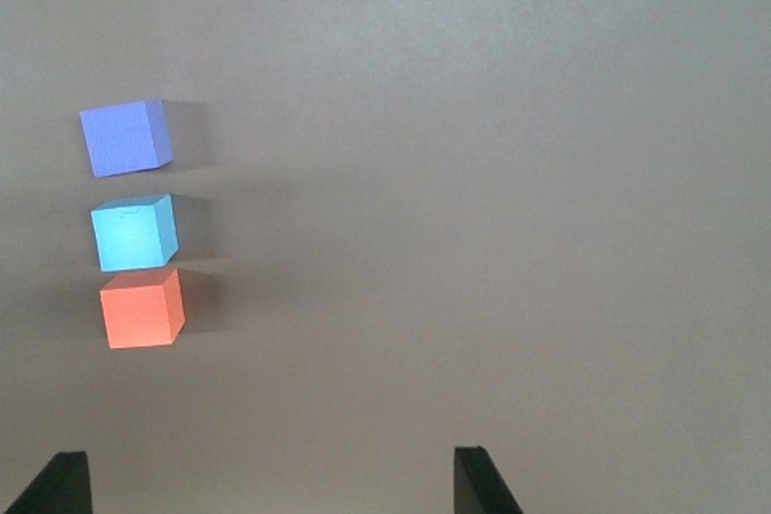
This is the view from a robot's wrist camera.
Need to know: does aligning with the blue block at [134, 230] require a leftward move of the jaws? yes
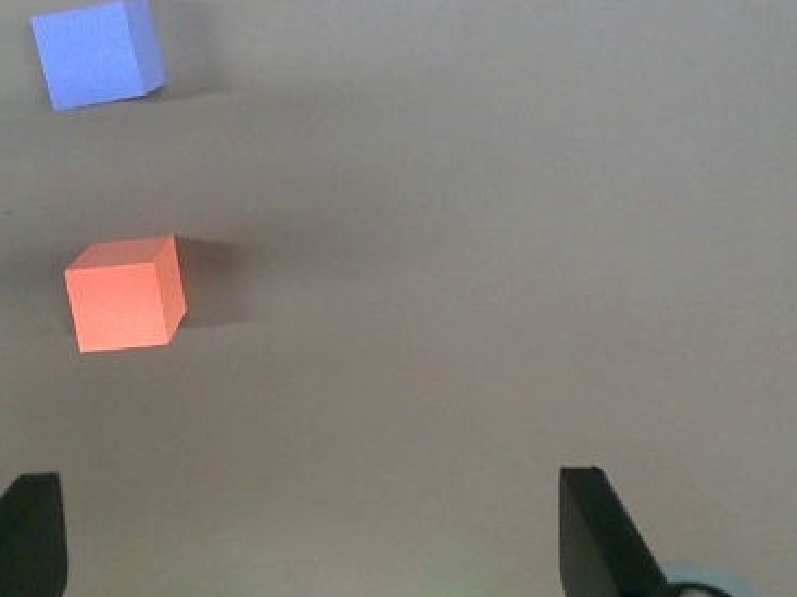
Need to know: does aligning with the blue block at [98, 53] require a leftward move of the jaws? yes
